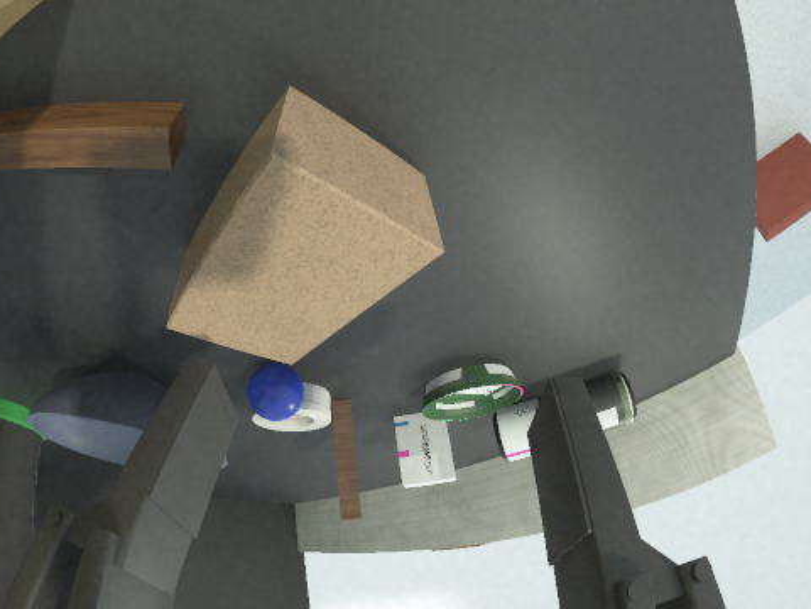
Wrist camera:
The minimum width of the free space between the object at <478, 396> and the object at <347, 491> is 2.0in.
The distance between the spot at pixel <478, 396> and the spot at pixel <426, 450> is 2.6in.
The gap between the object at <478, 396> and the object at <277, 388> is 3.5in.
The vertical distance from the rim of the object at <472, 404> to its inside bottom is 0.5in.
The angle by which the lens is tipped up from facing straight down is 57 degrees.
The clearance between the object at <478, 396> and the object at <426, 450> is 0.7in.
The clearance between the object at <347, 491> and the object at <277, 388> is 2.1in.
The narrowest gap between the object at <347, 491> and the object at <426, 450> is 1.5in.
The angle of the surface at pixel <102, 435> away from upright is 39 degrees.
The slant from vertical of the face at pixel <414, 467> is 0 degrees.
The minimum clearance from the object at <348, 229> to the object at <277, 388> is 2.3in.
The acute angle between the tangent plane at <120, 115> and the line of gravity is 0 degrees.
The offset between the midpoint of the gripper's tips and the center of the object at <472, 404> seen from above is 7.3in.
